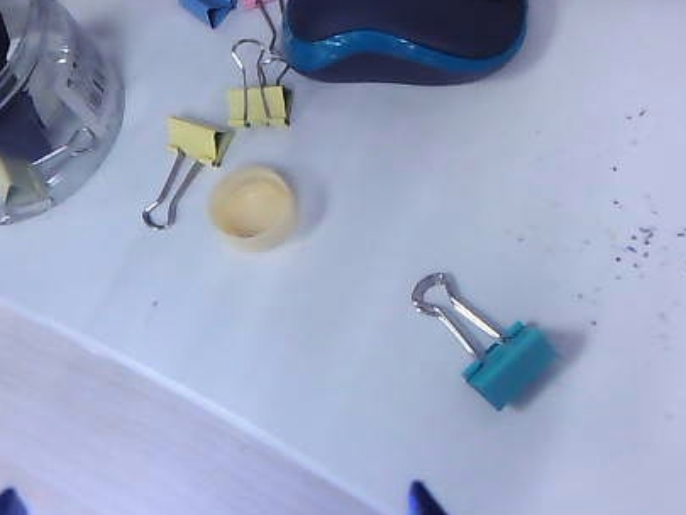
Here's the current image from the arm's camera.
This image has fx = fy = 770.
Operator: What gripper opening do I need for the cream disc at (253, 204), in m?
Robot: roughly 0.033 m
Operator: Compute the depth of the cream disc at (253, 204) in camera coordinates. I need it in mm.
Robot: roughly 300 mm
